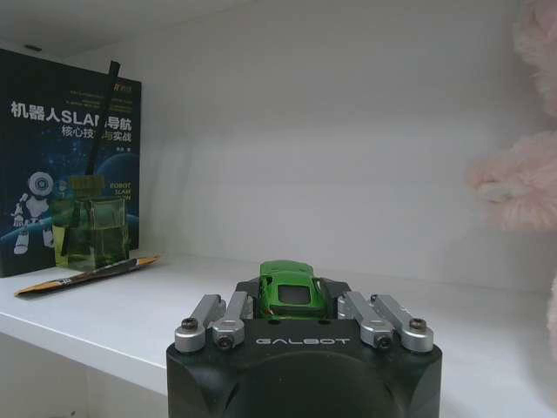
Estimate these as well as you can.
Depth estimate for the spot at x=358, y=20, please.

35.3 centimeters.

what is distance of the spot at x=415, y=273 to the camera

35.3 centimeters.

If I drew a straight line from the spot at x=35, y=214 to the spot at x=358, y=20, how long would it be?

43.4 centimeters.

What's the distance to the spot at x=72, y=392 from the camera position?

62.1 centimeters.

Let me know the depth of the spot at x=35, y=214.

41.0 centimeters.

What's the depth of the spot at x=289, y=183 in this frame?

41.0 centimeters.

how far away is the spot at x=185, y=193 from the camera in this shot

48.6 centimeters.

